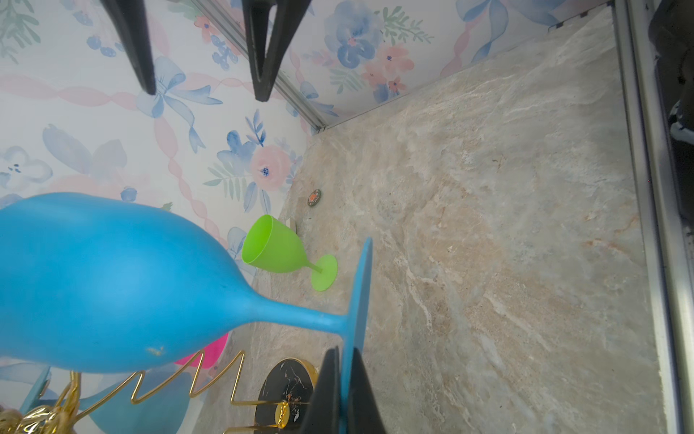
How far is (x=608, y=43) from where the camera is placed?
13.44 inches

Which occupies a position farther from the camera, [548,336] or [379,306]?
[379,306]

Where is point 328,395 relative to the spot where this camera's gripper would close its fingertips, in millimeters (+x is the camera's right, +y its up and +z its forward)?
(-3, 5, -25)

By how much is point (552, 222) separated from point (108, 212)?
1.336 ft

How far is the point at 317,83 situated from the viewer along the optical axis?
74.9 centimetres

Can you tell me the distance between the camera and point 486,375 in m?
0.271

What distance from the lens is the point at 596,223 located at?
266 mm

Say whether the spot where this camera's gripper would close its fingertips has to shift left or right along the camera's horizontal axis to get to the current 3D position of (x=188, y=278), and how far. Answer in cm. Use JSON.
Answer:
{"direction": "left", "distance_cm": 6.9}

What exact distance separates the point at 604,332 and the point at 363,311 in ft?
0.913

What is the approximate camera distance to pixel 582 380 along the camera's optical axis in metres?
0.225

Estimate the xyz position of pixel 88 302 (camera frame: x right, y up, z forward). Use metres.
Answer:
(-0.101, -0.030, 0.097)

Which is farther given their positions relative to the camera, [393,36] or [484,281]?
[393,36]

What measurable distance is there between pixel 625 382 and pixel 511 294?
0.337ft

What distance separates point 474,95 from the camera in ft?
1.497

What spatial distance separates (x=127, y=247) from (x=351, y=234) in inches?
16.42

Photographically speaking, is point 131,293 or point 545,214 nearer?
point 131,293

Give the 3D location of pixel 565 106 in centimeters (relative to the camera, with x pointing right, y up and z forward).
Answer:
(31.5, 15.3, 34.1)

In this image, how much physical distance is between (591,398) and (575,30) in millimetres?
480

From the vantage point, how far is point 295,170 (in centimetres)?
83.0

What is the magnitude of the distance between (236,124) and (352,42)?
37.4 cm

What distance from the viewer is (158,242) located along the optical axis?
11.3cm

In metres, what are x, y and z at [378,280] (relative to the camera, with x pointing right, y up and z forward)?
(0.064, -0.092, 0.415)

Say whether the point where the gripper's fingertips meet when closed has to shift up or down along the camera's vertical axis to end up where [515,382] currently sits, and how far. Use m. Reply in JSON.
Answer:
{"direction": "down", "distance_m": 0.105}

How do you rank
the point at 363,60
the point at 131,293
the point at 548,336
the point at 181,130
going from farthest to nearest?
1. the point at 363,60
2. the point at 181,130
3. the point at 548,336
4. the point at 131,293

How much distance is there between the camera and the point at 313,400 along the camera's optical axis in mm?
68

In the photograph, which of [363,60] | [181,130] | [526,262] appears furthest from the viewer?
[363,60]

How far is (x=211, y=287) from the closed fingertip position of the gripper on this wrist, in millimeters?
67
